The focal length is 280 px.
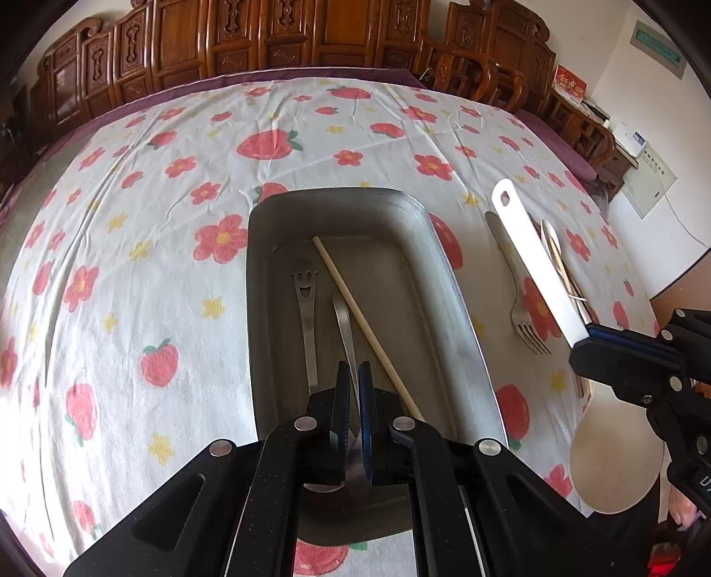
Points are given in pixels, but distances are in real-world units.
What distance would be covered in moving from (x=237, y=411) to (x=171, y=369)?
2.37 inches

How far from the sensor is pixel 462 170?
32.5 cm

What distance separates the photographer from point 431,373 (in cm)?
18.3

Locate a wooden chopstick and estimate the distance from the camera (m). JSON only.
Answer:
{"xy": [356, 311], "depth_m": 0.194}

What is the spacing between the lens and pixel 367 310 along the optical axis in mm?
200

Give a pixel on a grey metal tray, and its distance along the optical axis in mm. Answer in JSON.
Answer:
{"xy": [449, 284], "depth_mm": 163}

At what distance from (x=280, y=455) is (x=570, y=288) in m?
0.320

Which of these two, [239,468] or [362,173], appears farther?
[362,173]

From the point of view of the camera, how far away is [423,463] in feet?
0.196

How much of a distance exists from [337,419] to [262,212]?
0.141 m

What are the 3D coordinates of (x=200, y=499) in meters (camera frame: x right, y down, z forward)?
(-0.037, 0.050, 0.043)

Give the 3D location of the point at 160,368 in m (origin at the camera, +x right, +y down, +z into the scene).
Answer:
(-0.141, 0.055, 0.155)

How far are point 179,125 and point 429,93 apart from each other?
52.0 cm

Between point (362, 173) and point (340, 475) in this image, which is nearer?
point (340, 475)

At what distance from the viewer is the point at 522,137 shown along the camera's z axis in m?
0.471

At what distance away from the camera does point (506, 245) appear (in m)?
0.263

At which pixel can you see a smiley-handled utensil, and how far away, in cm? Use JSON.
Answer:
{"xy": [304, 288], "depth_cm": 20.0}

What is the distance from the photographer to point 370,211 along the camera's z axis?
207 millimetres

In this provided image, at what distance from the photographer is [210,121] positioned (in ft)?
1.073

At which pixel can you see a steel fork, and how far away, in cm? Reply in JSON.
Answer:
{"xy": [518, 276], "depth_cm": 24.3}

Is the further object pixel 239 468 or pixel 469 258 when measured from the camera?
pixel 469 258
